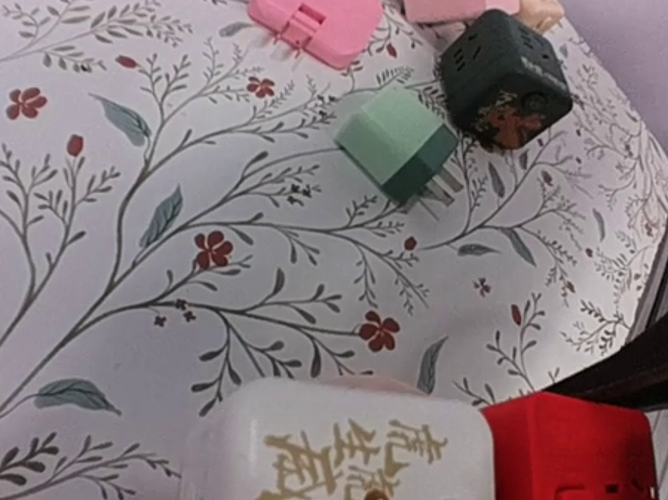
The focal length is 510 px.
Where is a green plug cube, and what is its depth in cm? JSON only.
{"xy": [400, 144], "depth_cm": 21.0}
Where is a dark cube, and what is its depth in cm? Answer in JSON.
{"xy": [502, 74], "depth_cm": 23.9}
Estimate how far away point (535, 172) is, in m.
0.306
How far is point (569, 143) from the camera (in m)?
0.349
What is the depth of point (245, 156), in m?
0.200
